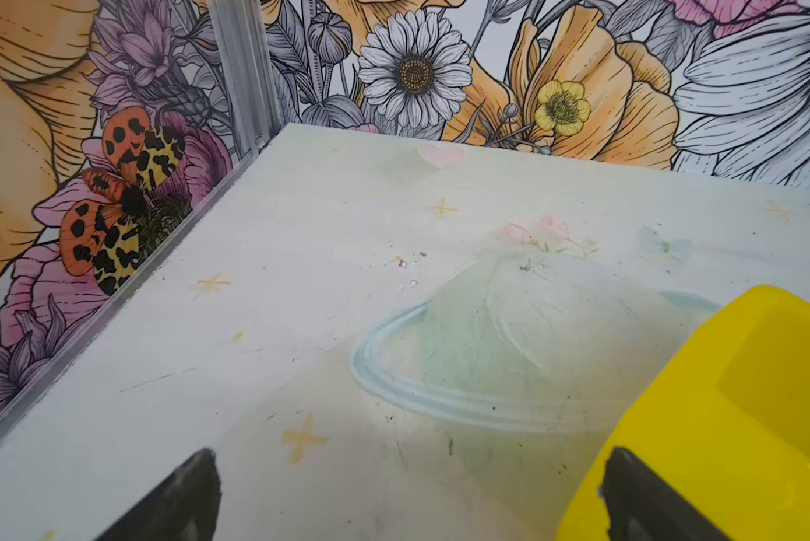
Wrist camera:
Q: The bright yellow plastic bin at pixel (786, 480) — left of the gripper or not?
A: No.
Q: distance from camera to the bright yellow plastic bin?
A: 19.9 cm.
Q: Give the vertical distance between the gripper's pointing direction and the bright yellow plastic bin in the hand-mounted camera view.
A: 9.8 cm down.
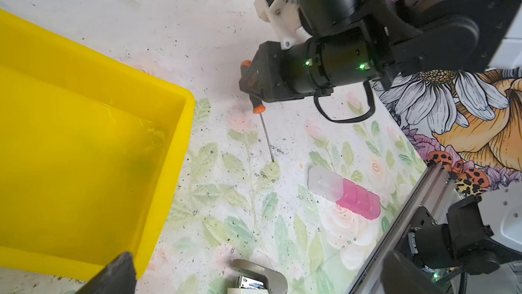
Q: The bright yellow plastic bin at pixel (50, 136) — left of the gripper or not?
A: Yes.
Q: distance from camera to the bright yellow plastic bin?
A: 26.0 cm.
